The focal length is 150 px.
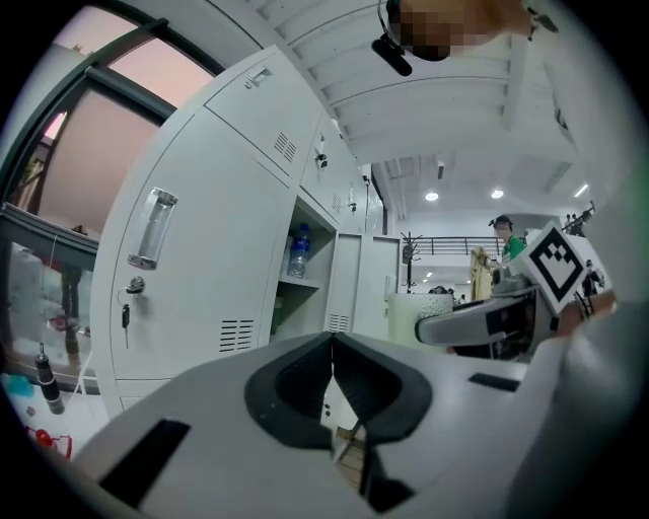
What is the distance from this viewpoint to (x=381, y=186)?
474.1 cm

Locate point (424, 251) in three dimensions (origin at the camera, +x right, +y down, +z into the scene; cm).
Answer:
(404.3, -28.3, 569.0)

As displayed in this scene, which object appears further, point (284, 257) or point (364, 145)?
point (364, 145)

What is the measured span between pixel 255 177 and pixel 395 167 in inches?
208.42

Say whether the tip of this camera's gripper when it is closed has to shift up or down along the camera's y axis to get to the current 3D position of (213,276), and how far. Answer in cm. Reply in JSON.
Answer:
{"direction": "up", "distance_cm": 2.5}

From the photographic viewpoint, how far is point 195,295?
0.187 m

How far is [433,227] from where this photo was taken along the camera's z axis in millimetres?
5378

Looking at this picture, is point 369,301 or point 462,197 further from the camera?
point 462,197

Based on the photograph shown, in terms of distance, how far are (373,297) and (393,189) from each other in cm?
572.2

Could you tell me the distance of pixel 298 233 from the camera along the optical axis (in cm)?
61.4

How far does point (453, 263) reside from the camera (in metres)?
4.954

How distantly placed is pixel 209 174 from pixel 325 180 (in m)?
0.383

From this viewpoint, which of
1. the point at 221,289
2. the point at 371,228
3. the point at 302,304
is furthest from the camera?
the point at 371,228

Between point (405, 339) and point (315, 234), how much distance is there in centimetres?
57.1

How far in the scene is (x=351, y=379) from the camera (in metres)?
0.079

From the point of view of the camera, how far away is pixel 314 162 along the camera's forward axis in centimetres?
44.7

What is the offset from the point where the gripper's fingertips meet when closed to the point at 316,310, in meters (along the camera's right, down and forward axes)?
(-0.044, 0.146, 0.456)

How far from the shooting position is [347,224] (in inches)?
26.30

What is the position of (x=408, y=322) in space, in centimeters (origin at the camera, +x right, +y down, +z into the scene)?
(8.2, 6.4, 13.6)

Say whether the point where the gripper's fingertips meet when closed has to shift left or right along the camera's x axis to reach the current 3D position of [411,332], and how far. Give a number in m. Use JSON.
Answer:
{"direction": "right", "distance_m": 0.076}

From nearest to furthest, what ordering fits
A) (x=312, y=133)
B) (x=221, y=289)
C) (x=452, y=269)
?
(x=221, y=289) < (x=312, y=133) < (x=452, y=269)

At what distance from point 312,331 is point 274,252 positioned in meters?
0.373

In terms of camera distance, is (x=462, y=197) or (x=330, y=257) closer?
(x=330, y=257)

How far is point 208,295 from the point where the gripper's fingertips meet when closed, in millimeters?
218

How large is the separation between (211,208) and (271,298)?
0.701 ft

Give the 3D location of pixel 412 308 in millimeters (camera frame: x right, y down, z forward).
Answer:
(87, 51, 139)

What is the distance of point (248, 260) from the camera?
0.273 metres
